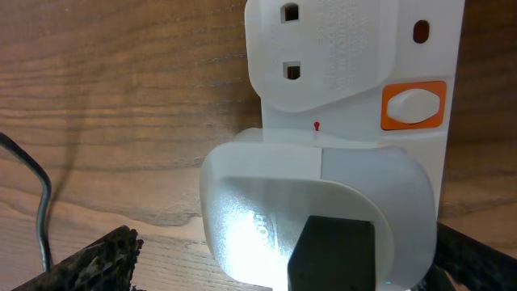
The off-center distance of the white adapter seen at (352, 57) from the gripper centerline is three centimetres to the right.
